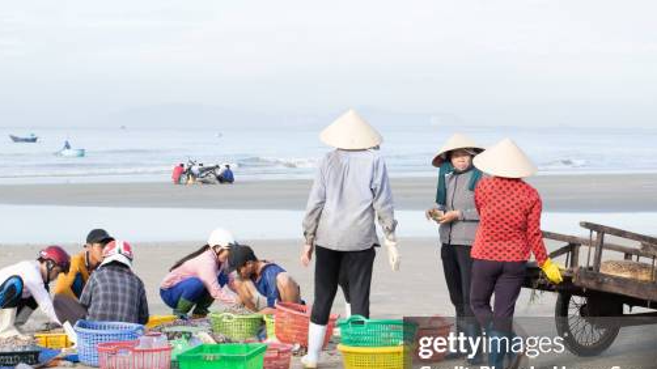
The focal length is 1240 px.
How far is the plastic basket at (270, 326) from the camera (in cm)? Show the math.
Edge pixels: (268, 313), (270, 339)
Real span ≈ 23.5 cm
Span in the image = √((270 - 268)² + (339 - 313)²) = 26 px
Depth = focal length · real span / span in the image = 1240 · 23.5 / 26 = 1120.8 cm
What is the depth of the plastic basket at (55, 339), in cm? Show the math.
Edge pixels: (34, 340), (69, 340)
Real span ≈ 31.6 cm
Span in the image = 69 - 34 = 35 px
Depth = focal length · real span / span in the image = 1240 · 31.6 / 35 = 1119.5 cm
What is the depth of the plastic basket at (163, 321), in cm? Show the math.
Edge pixels: (146, 325), (176, 318)
Real span ≈ 29.6 cm
Span in the image = √((176 - 146)² + (325 - 318)²) = 31 px
Depth = focal length · real span / span in the image = 1240 · 29.6 / 31 = 1184.0 cm
